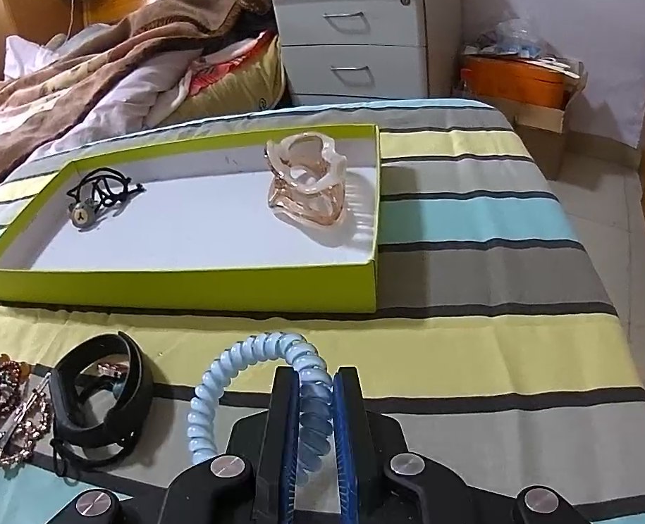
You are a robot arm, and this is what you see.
| Euclidean pixel 35,410–pixel 101,231 (centimetres) | 15.6 |
| Euclidean pixel 216,55–pixel 435,159 (centimetres) | 91.4 |
| Euclidean pixel 539,475–pixel 354,98 (centimetres) | 104.1 |
| measured depth of pixel 539,475 (centimetres) | 13.8 |
| nearer item, pixel 80,226 vs pixel 216,55 | pixel 80,226 |
